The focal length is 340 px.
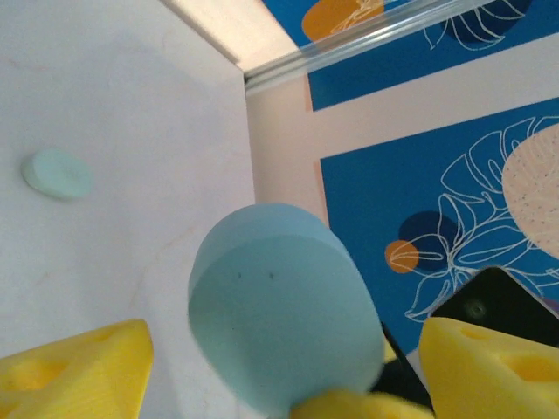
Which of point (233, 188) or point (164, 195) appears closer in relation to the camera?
point (164, 195)

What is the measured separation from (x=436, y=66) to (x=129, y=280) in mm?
654

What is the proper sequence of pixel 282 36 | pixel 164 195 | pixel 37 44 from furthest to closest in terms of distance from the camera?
pixel 282 36
pixel 164 195
pixel 37 44

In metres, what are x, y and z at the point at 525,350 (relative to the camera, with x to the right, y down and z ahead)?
(0.049, 0.029, 0.068)

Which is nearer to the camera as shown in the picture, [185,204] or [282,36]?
[185,204]

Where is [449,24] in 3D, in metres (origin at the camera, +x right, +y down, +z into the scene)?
(0.328, -0.357, 0.659)

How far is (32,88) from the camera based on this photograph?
34.8cm

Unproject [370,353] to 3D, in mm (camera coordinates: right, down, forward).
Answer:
(21, 33, 78)

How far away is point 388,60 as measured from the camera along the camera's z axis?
706 millimetres

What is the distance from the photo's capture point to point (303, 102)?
783 mm

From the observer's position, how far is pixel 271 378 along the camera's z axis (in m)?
0.076

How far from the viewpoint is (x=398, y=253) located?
649 millimetres

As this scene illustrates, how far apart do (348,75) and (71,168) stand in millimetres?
588

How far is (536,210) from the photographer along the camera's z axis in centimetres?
56.3

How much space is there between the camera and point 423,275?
626 mm

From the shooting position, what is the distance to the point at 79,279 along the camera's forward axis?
353 millimetres

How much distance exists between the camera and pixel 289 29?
69.9 centimetres

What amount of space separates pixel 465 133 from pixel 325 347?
66.2 cm

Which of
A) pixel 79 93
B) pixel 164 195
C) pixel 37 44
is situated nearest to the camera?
pixel 37 44

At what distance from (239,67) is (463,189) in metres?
0.550

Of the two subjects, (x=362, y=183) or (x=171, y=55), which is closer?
(x=171, y=55)

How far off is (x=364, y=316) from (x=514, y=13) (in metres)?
0.767
